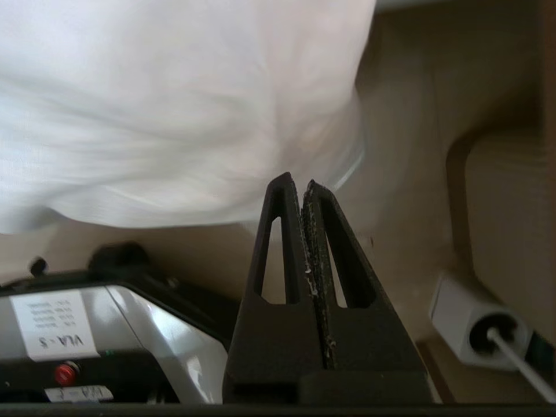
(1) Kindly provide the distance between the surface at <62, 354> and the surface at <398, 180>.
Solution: approximately 60.5 cm
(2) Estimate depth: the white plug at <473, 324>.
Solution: approximately 61.3 cm
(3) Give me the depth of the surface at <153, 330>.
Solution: approximately 51.4 cm
